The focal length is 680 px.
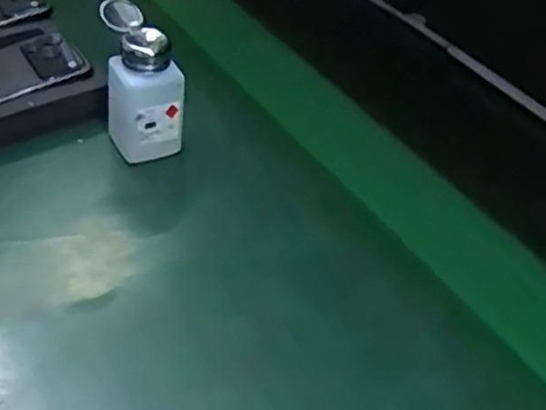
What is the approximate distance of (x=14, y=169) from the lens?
0.544 metres

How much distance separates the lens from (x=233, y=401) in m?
0.425

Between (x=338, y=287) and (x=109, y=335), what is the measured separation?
0.539ft

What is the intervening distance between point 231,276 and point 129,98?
0.163m

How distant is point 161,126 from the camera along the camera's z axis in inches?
21.94

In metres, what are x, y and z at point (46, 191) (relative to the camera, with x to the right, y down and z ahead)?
(-0.185, -0.011, 0.543)

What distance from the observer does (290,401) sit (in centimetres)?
42.8

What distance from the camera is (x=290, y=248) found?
51.1 cm

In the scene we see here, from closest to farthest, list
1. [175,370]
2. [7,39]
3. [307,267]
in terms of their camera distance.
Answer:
1. [175,370]
2. [307,267]
3. [7,39]

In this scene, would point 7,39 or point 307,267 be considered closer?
point 307,267

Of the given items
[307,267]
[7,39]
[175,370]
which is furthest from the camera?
[7,39]

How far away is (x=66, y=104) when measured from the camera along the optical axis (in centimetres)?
57.9

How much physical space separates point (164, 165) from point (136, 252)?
107mm

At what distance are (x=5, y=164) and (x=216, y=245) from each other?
7.46 inches

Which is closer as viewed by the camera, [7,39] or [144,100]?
[144,100]

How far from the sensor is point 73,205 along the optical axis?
535mm

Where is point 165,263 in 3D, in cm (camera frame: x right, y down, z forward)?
(-8.0, 4.3, 49.9)

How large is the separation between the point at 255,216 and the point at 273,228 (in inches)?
0.68

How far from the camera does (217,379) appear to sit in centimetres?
43.6

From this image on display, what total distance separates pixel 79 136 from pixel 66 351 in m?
0.217

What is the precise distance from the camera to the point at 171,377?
17.02 inches

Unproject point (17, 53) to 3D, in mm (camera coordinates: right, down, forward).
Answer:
(-232, -137, 609)
